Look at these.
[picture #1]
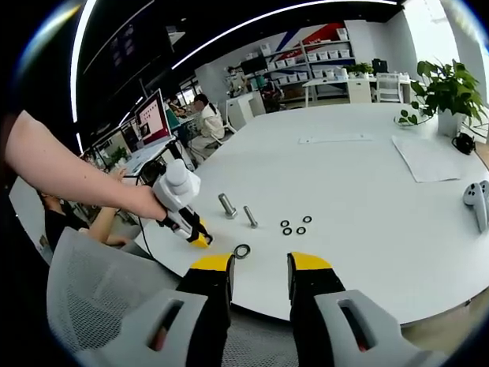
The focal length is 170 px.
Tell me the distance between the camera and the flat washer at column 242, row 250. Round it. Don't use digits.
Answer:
thirteen inches
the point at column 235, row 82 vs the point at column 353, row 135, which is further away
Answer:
the point at column 235, row 82
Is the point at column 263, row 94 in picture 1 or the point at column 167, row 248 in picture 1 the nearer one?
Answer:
the point at column 167, row 248 in picture 1
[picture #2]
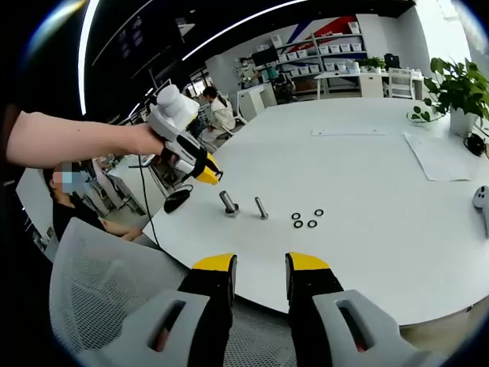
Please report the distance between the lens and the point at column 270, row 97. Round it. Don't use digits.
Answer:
one hundred sixty-two inches
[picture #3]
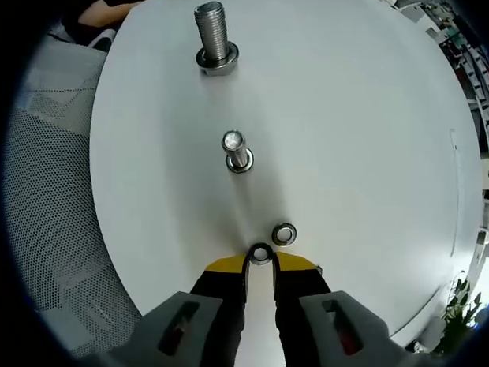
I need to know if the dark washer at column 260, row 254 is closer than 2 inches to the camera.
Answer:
no
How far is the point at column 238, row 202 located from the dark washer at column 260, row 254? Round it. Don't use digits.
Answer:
two inches
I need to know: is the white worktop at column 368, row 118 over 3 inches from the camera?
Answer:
yes
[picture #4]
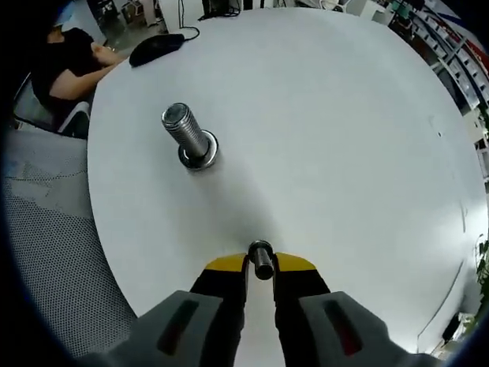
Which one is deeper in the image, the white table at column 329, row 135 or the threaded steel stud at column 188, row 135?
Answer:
the white table
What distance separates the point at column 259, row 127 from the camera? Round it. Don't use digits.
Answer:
six inches
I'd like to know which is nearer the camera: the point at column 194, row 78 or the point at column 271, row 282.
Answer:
the point at column 271, row 282
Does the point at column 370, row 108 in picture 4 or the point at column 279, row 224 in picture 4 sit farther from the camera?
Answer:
the point at column 370, row 108 in picture 4
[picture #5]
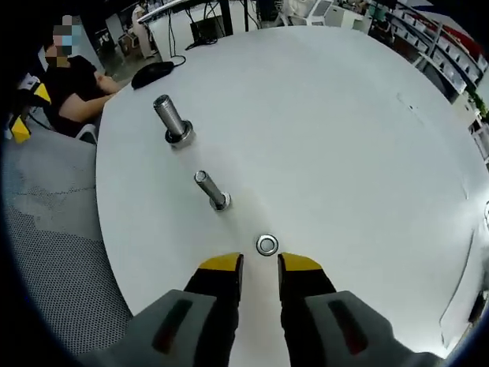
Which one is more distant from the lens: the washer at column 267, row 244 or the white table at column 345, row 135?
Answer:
the white table
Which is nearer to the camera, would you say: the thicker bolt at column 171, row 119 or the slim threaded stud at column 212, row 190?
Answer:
the slim threaded stud
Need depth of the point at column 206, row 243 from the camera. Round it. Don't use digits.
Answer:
six inches
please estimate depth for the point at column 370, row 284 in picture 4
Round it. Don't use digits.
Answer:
five inches
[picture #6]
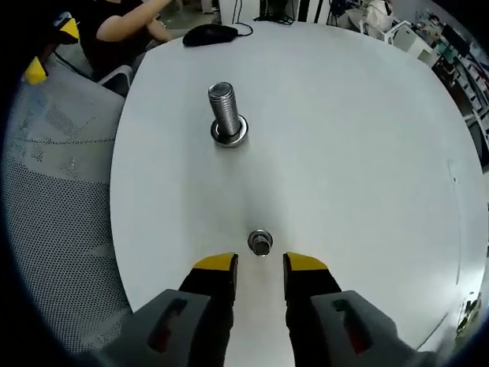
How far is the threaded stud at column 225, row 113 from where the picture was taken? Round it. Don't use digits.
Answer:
five inches
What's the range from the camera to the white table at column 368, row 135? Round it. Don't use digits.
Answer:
seven inches
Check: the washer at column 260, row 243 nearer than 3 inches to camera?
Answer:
no
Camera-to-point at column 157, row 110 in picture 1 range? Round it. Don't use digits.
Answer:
twenty-seven inches
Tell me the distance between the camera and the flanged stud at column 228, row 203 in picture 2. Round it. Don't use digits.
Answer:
sixteen inches
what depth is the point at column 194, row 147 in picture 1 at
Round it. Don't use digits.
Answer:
one hundred inches
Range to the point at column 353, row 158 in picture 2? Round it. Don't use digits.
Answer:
sixteen inches
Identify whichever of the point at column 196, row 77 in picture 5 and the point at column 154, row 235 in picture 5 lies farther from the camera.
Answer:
the point at column 196, row 77 in picture 5
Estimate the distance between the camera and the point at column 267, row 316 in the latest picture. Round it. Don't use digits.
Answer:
five inches
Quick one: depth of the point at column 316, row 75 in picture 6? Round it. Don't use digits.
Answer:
eight inches
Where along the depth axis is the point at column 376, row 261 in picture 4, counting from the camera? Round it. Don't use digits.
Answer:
five inches
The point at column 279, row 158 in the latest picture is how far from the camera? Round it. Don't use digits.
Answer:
six inches
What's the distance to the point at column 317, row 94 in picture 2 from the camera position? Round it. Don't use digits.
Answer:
one hundred fourteen inches
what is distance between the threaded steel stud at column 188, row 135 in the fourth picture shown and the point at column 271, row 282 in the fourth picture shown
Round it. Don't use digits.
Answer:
five inches
